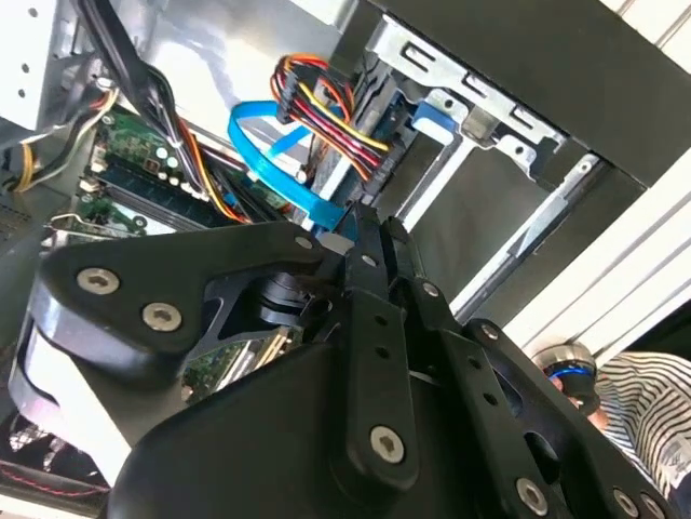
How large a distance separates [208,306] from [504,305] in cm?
14.6

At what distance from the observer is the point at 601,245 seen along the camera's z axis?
1.252 feet

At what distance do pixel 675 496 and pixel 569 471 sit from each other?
0.75m

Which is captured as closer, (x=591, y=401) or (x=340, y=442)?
(x=340, y=442)

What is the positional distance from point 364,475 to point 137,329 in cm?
4.2

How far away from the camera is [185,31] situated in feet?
0.96

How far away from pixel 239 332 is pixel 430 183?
113 millimetres

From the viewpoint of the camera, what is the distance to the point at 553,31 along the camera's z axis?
0.447 feet

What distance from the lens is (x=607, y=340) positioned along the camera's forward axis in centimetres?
44.3

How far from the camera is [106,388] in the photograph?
68 millimetres

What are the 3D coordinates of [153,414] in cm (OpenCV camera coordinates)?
(-3.1, 2.6, 6.9)

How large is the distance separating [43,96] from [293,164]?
7.44 inches

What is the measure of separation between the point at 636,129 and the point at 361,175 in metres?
0.10

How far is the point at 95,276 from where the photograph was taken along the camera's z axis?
74 mm

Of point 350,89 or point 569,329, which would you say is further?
point 569,329

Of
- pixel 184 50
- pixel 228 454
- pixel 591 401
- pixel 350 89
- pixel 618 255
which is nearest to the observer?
pixel 228 454

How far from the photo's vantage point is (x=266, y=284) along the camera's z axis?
10.7 cm

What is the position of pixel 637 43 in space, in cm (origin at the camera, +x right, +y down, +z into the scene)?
(9.6, -6.9, 13.8)

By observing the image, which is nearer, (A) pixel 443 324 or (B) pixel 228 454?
(B) pixel 228 454

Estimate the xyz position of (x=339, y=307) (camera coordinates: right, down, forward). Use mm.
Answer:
(-1, 12, 103)

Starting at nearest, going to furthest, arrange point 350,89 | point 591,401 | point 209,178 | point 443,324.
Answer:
1. point 443,324
2. point 350,89
3. point 209,178
4. point 591,401

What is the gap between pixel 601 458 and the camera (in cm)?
8.9

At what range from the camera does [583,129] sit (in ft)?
0.50
